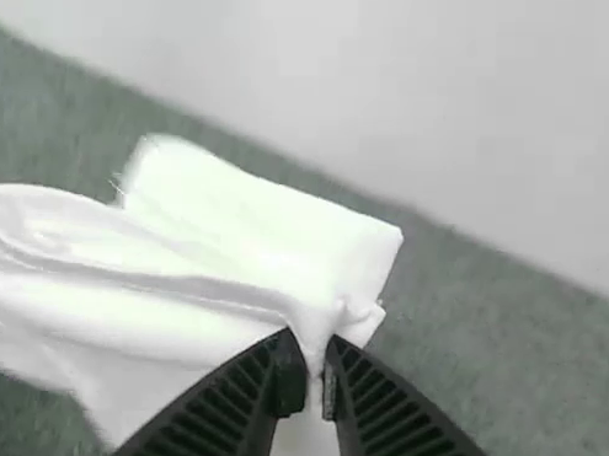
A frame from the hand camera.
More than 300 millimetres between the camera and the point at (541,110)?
Yes
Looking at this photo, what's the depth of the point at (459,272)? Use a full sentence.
The camera sees the point at (459,272) at a depth of 514 millimetres.
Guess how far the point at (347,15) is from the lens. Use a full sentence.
Judging by eye, the point at (347,15) is 421 millimetres from the camera.
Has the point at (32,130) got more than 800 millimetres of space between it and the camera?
No
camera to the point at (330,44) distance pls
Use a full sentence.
The range from the camera to the point at (330,44) is 443 millimetres.
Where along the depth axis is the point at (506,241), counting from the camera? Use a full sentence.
In this image, the depth of the point at (506,241) is roughly 544 millimetres.
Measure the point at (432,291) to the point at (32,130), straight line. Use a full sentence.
The vector from the point at (432,291) to the point at (32,130) has a length of 359 millimetres.
